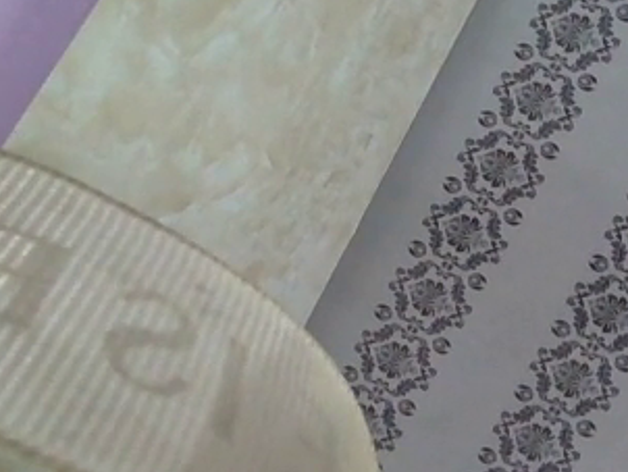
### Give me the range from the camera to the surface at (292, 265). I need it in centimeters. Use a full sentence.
The camera sees the surface at (292, 265) at a depth of 55.0 centimeters.

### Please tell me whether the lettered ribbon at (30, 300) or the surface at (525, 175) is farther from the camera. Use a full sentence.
In terms of distance to the camera, between the lettered ribbon at (30, 300) and the surface at (525, 175) the larger belongs to the surface at (525, 175).

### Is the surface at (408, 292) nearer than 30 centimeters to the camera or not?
nope

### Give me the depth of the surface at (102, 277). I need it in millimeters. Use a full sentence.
The estimated depth of the surface at (102, 277) from the camera is 66 millimeters.

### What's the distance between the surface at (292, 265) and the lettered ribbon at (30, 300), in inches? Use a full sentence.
The estimated distance from the lettered ribbon at (30, 300) to the surface at (292, 265) is 19.2 inches.

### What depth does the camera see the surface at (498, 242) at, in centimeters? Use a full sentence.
The z-distance from the camera to the surface at (498, 242) is 65.5 centimeters.

